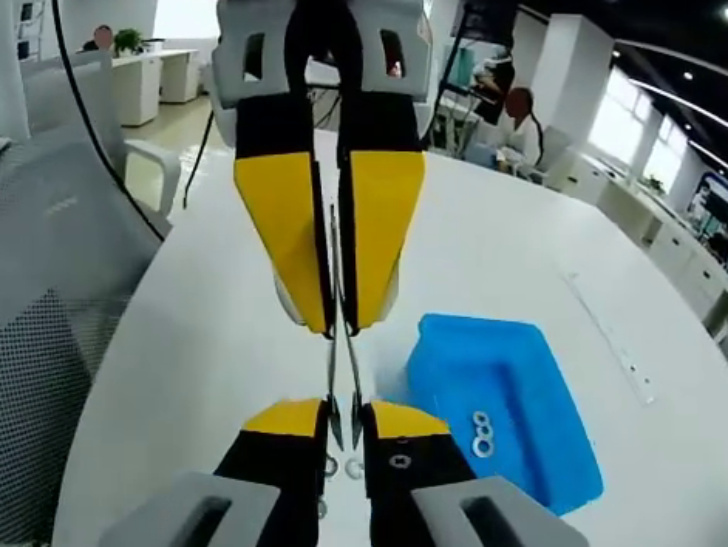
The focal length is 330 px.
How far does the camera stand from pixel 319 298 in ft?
0.257

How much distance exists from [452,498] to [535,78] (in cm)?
489.1

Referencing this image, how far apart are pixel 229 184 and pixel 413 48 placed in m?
0.408

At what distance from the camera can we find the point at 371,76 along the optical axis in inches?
3.47

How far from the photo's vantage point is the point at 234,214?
0.380 meters

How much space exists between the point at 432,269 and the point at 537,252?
25.1 centimetres

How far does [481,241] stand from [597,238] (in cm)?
47.7

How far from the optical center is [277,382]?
8.92 inches

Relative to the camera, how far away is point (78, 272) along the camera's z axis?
0.198 meters

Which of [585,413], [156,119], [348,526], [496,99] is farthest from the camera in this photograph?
[156,119]

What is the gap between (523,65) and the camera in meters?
3.616

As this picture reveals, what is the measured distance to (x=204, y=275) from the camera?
0.287m

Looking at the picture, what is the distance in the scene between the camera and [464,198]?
613mm

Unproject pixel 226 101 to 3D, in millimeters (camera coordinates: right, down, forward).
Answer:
(-41, -51, 81)

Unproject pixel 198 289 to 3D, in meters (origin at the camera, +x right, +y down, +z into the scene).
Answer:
(-0.151, 0.016, 0.272)

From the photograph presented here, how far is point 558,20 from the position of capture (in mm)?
2740

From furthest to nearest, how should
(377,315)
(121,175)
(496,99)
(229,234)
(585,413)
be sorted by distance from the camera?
(496,99) > (121,175) > (229,234) > (585,413) > (377,315)

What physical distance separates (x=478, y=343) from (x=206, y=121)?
3.489 m

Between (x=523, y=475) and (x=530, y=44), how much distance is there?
5246 millimetres

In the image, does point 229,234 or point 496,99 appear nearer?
point 229,234

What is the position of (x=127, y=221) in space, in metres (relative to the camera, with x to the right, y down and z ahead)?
(-0.232, -0.048, 0.257)

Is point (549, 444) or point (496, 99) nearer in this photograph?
point (549, 444)

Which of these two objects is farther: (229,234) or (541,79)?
(541,79)
